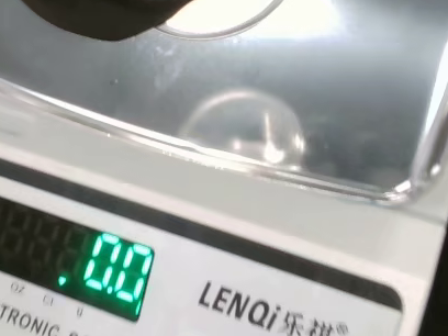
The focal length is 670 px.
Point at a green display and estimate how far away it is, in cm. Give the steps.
Location: (90, 265)
Edge pixels: (39, 284), (61, 220)
Apparent span = √((61 − 39)² + (284 − 220)²) = 68 px
Real span ≈ 2.4 cm
Distance from the camera = focal length × real span ÷ apparent span = 670 × 2.4 ÷ 68 = 23.6 cm
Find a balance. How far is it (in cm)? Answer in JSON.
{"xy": [185, 221], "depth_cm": 21.3}
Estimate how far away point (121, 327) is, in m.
0.220
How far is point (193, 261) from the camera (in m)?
0.212
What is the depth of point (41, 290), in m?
0.230
